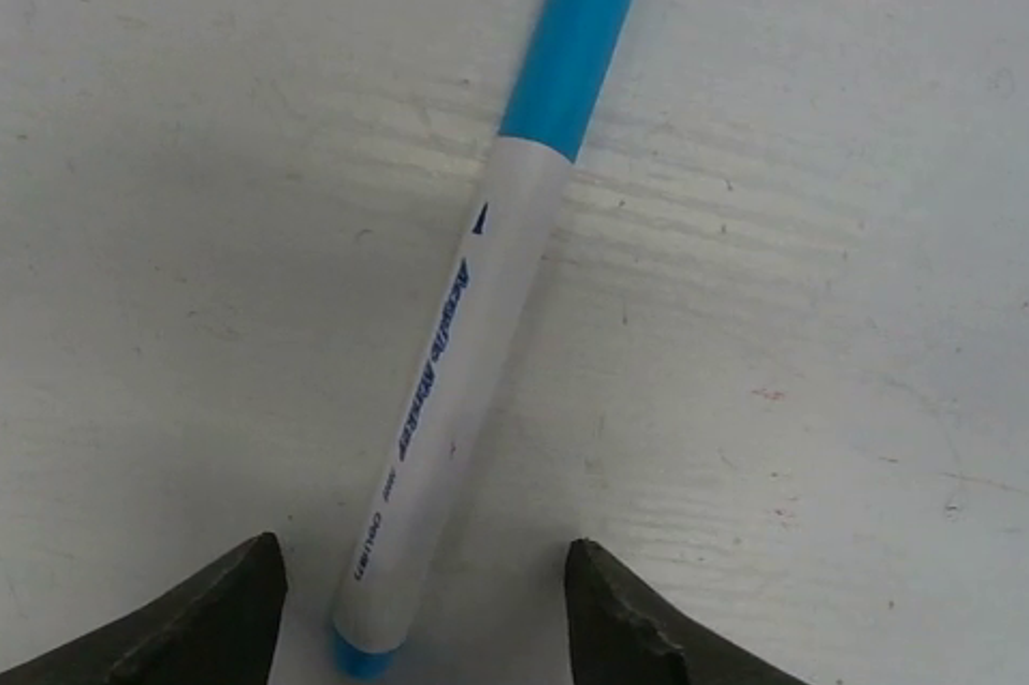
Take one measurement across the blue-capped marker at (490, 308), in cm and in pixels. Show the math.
Real span ≈ 1.3 cm
Opposite edges: (444, 292), (521, 319)
Apparent span = sqrt((521 - 444)^2 + (319 - 292)^2) = 82 px
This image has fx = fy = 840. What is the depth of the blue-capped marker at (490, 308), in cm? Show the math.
Depth = focal length * real span / apparent span = 840 * 1.3 / 82 = 13.3 cm
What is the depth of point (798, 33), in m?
0.131
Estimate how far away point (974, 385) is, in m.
0.144
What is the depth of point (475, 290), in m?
0.131
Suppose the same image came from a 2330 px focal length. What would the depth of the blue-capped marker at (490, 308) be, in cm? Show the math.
Depth = focal length * real span / apparent span = 2330 * 1.3 / 82 = 36.9 cm
